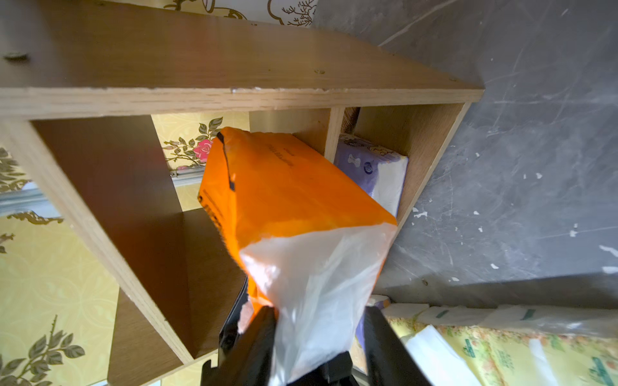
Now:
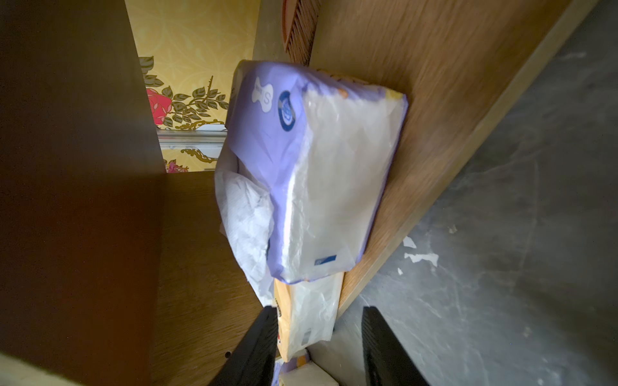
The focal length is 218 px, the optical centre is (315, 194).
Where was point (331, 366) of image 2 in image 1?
[379, 290]
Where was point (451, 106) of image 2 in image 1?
[421, 158]
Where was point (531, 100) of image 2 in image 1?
[445, 154]
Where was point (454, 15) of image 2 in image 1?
[418, 131]
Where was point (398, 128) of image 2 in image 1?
[404, 165]
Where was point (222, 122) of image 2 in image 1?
hidden
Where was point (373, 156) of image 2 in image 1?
[397, 176]
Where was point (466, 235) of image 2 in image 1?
[434, 200]
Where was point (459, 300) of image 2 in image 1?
[435, 225]
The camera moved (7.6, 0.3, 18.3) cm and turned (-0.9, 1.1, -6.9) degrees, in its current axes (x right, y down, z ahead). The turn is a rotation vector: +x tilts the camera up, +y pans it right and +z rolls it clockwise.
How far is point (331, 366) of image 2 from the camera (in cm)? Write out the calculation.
Match in image 1: (379, 290)
Lens distortion: small, but non-square pixels can throw off triangulation
Estimated depth: about 23.3 cm
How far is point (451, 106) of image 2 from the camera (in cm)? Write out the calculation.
Match in image 1: (421, 158)
Lens distortion: small, but non-square pixels can throw off triangulation
Estimated depth: about 8.6 cm
